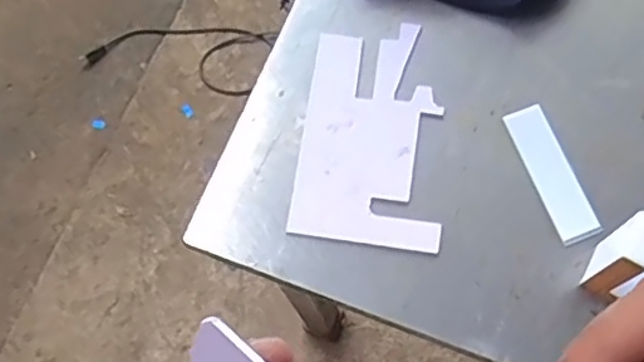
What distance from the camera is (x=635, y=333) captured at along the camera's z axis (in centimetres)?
17.8

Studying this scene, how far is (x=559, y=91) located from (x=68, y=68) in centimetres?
127.9

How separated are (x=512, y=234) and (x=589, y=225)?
0.071 meters

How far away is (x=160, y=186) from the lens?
153.1 centimetres

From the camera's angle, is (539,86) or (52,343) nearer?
(539,86)

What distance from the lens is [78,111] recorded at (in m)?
1.613

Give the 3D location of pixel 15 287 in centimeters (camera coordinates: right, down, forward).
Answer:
(-62.7, 21.9, 148.6)

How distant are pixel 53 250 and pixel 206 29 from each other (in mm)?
597

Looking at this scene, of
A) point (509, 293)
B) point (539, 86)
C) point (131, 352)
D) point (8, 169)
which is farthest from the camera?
point (8, 169)

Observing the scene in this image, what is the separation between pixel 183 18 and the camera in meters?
1.673

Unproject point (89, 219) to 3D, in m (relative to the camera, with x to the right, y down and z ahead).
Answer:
(-0.487, 0.081, 1.517)

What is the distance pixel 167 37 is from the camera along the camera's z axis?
1661mm

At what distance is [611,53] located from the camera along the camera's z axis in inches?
27.42

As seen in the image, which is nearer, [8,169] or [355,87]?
[355,87]

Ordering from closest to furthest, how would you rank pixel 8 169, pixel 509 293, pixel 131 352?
pixel 509 293 → pixel 131 352 → pixel 8 169

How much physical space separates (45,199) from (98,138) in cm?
16.9

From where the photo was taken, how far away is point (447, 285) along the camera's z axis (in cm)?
63.2

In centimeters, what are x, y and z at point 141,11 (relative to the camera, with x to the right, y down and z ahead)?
(-42.3, -39.7, 170.3)

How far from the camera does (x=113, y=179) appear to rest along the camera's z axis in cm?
154.9

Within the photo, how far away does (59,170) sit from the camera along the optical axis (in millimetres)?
1568

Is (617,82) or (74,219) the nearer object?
(617,82)

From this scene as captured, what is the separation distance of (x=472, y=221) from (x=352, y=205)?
11.4cm

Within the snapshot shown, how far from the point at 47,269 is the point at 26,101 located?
40.0cm
